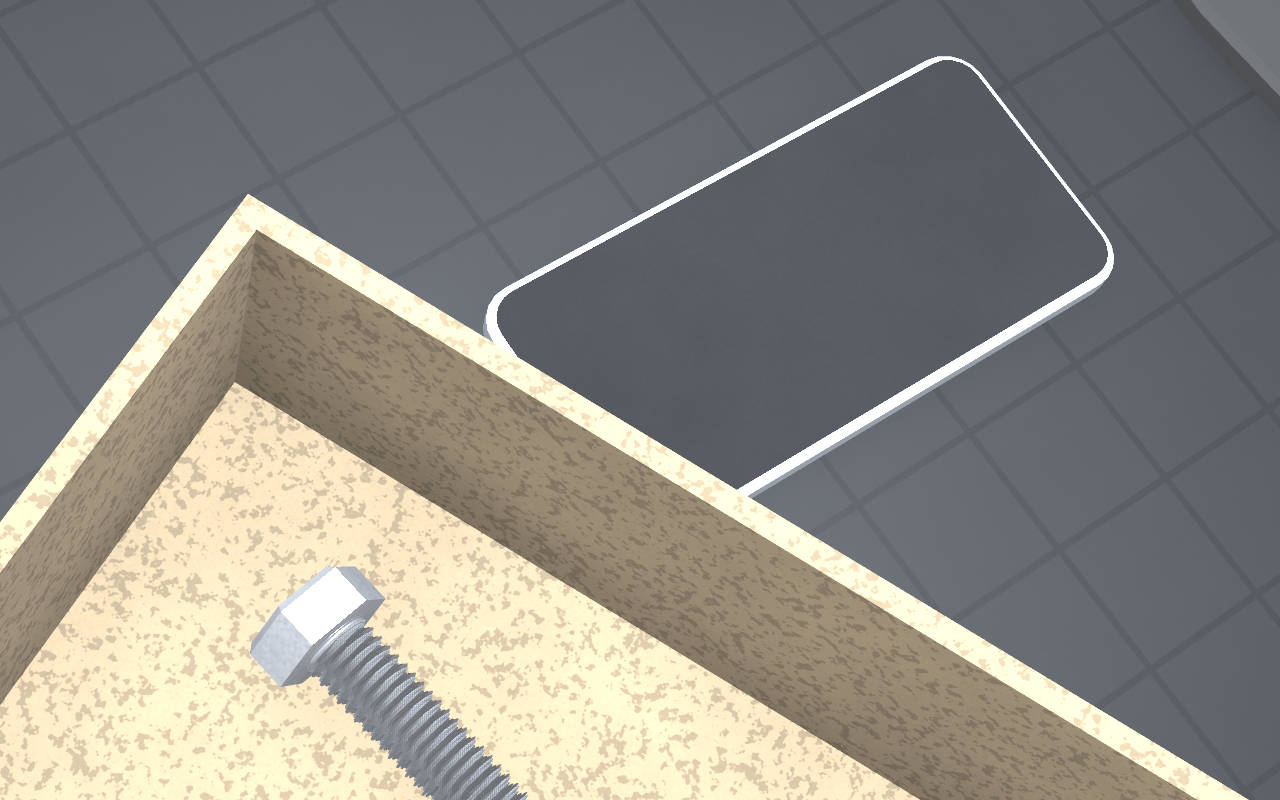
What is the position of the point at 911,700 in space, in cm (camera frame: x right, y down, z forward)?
(5.4, 6.0, 53.7)

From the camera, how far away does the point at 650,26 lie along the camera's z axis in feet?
2.110

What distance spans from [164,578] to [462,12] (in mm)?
158

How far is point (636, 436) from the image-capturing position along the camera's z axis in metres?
0.516

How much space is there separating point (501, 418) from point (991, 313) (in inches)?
5.60

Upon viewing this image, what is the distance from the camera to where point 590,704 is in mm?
569

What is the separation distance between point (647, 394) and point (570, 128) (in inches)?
2.84

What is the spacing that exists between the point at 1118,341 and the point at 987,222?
4.2cm

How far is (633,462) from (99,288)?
0.142 m

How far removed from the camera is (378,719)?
1.777 ft

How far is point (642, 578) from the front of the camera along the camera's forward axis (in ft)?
1.825

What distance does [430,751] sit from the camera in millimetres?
541

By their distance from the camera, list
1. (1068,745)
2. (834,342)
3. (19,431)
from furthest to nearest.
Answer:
(834,342) → (19,431) → (1068,745)

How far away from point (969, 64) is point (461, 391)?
182mm

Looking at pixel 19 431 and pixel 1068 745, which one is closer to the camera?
pixel 1068 745

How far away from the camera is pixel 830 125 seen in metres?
0.632

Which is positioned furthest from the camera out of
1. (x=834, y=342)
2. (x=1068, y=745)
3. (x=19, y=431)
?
(x=834, y=342)

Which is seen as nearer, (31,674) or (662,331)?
(31,674)

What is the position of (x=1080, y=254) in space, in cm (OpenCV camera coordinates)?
(10.3, -3.4, 63.1)

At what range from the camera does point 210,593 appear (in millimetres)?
563

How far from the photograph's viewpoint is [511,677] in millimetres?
568

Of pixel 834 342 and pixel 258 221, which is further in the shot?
pixel 834 342

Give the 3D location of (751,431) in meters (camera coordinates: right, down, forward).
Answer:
(0.025, 0.007, 0.596)
